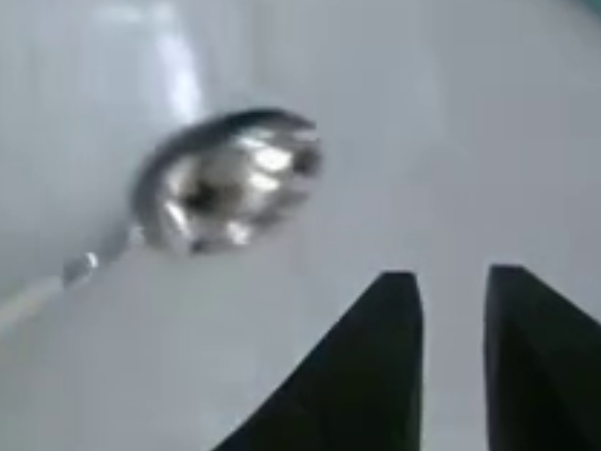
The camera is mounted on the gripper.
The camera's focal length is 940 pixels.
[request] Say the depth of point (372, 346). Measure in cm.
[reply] Roughly 8.4 cm
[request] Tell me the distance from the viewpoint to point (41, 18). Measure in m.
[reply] Roughly 0.258 m
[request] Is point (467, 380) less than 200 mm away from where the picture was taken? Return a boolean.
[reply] False
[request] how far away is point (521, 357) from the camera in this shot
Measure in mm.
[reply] Roughly 84 mm
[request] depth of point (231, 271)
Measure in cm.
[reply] Roughly 27.9 cm
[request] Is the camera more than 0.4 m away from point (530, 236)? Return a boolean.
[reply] False
